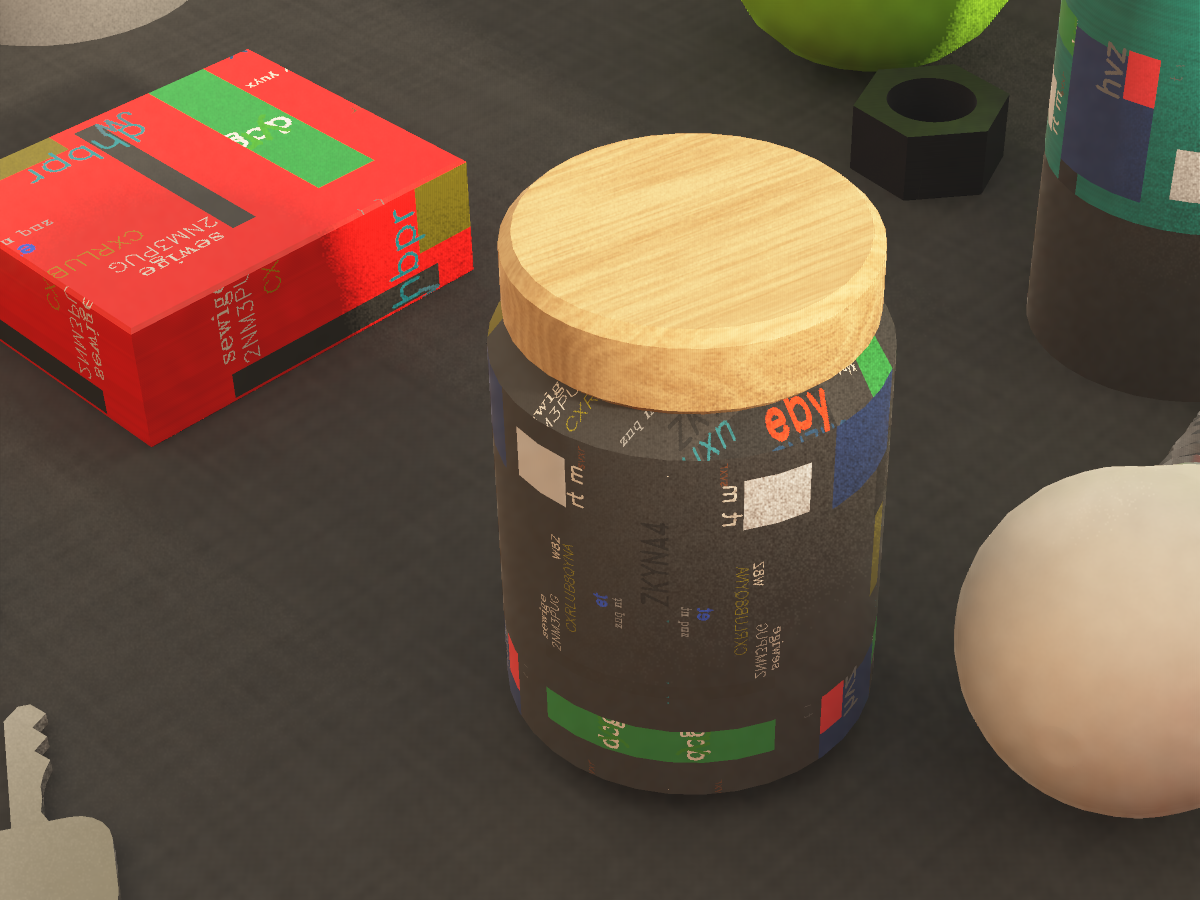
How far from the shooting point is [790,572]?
0.34m

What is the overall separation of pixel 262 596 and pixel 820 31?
0.21 meters

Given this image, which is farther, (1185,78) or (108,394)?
(108,394)

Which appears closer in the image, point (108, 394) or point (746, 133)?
point (108, 394)

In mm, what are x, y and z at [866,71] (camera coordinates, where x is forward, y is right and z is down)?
(555, 66, -93)

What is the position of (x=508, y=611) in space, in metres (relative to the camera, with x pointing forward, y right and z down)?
(0.372, -0.015, 0.027)

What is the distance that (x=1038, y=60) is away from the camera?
1.875 feet

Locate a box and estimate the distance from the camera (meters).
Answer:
[218, 240], 0.459 meters

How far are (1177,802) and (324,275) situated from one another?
209mm

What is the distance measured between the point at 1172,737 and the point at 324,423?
193mm

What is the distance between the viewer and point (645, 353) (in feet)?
1.04

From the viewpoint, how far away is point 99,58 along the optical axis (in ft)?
1.91

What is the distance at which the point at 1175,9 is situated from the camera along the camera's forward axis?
1.336 feet

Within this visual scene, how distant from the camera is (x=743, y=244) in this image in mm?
332

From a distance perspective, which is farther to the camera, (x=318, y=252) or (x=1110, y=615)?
(x=318, y=252)

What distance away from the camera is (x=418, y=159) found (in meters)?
0.48

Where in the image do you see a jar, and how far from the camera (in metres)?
(691, 458), 0.324 metres

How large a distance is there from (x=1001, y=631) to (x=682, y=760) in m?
0.06

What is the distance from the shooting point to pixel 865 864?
36.2 cm
